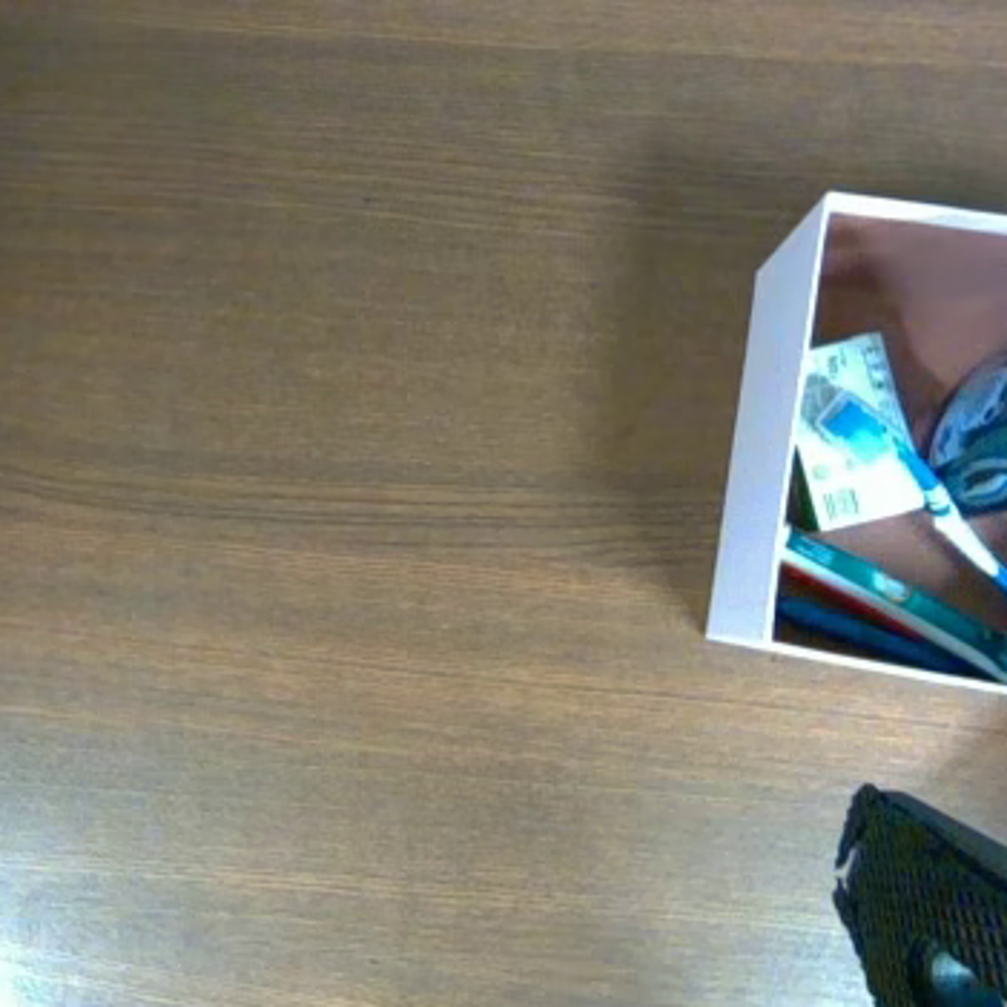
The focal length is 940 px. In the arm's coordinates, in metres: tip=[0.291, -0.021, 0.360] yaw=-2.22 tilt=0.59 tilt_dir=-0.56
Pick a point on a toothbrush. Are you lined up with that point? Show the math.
Toothbrush: pixel (850, 420)
Where the gripper would land: (453, 683)
Error right in the image ≈ 0.182 m
Error up in the image ≈ 0.123 m
Image right, in the arm's axes = (cos(yaw), sin(yaw)) = (cos(-2.22), sin(-2.22)) = (-0.605, -0.797)
Image up, in the arm's axes = (-sin(yaw), cos(yaw)) = (0.797, -0.605)
Move = error right * image right + error up * image up = 0.182 * (-0.605, -0.797) + 0.123 * (0.797, -0.605) = (-0.012, -0.219) m
Target = tip + move = (0.291, -0.021) + (-0.012, -0.219) = (0.279, -0.240) m
Distance to move = sqrt((-0.012)^2 + (-0.219)^2) = 0.219 m
Lined up (within 0.02 m)? 0.219 >= 0.02, so no
